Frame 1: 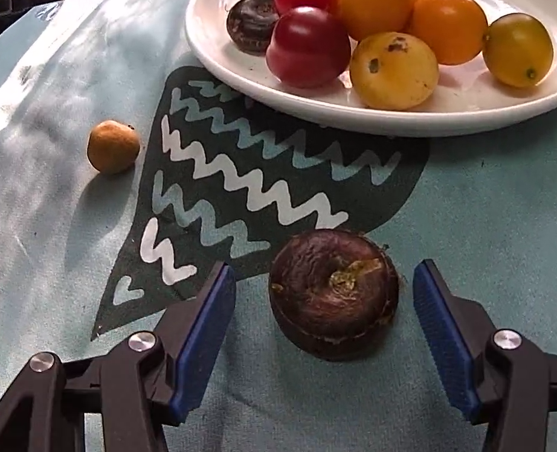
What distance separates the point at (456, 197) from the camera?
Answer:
Approx. 5.3 inches
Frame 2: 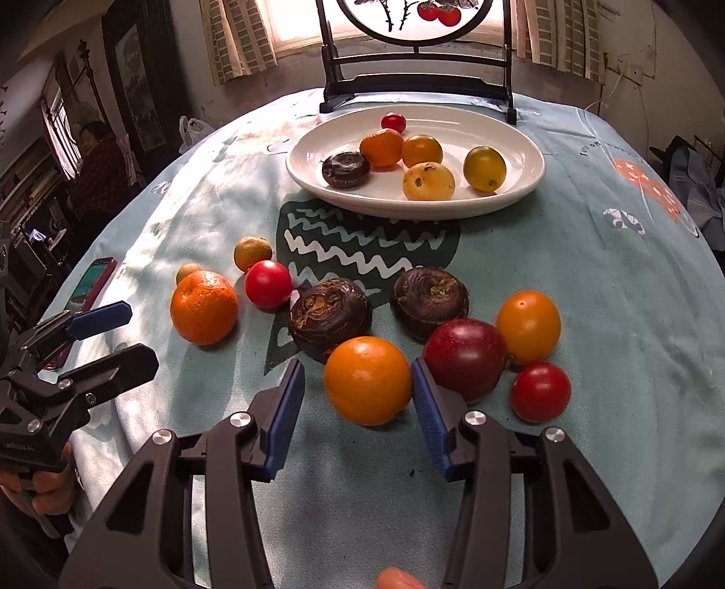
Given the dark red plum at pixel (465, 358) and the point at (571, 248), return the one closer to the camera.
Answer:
The dark red plum at pixel (465, 358)
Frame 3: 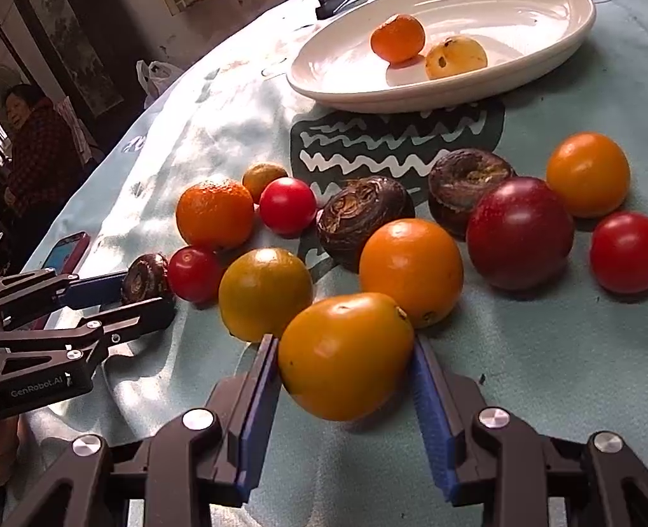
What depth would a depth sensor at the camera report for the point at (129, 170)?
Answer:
Approx. 16.1 inches
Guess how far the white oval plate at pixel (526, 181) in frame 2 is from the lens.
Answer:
Approx. 7.2 inches
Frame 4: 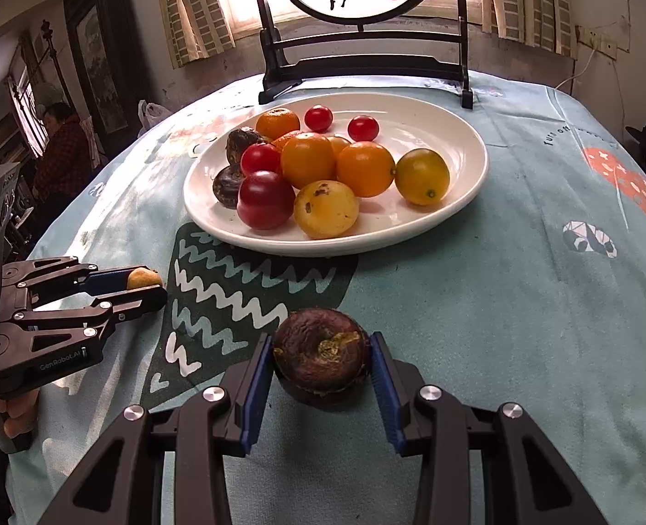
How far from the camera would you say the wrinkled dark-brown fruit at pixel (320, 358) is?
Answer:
Approx. 4.1 inches
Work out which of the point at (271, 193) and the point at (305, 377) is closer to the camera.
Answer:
The point at (305, 377)
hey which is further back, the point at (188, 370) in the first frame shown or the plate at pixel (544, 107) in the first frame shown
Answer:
The plate at pixel (544, 107) in the first frame shown
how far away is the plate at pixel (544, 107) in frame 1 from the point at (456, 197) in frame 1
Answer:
Approx. 2.0 inches
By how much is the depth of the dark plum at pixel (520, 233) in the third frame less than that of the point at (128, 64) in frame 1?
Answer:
4.6 inches
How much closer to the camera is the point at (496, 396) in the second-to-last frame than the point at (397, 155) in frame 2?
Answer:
4.9 inches
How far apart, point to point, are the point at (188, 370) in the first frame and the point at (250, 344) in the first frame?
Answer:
Approx. 1.9 inches
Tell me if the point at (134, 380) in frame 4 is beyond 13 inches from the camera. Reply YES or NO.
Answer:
NO
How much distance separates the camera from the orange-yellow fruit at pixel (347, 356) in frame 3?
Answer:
Approx. 4.2 inches
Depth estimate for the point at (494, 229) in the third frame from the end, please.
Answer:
Approx. 7.3 inches
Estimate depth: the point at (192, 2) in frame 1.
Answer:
Approx. 7.7 inches
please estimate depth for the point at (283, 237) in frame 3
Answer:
Approx. 8.2 inches
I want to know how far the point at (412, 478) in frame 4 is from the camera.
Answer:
Approx. 3.5 inches
